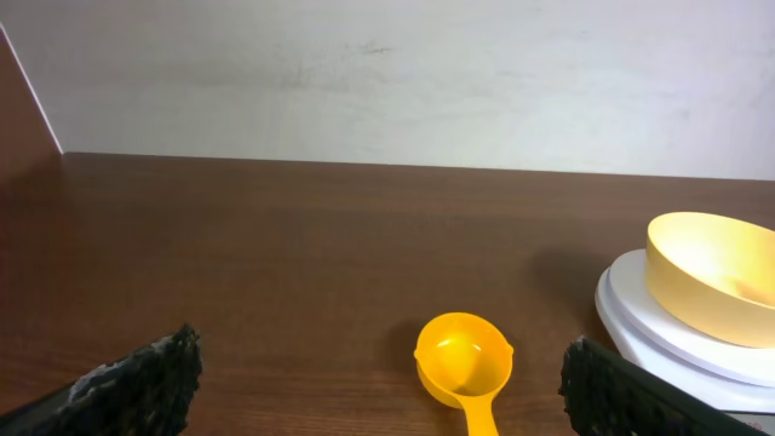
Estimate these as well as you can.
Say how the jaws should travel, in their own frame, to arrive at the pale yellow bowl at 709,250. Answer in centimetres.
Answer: right by 27.4 centimetres; down by 9.8 centimetres; forward by 21.6 centimetres
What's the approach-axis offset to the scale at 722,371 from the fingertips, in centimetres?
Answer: 11.9 centimetres
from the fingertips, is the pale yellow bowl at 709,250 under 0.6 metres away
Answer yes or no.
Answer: yes
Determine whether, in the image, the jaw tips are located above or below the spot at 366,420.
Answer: above
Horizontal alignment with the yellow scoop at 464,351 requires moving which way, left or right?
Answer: right
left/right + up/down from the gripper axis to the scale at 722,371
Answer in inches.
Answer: right by 8.8 inches; down by 5.3 inches
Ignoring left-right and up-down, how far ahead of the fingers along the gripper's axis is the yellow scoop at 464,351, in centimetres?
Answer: 14.9 centimetres
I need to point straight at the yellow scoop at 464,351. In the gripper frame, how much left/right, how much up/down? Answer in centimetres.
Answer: right by 5.8 centimetres; down by 14.7 centimetres
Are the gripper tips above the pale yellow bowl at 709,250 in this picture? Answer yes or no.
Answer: no
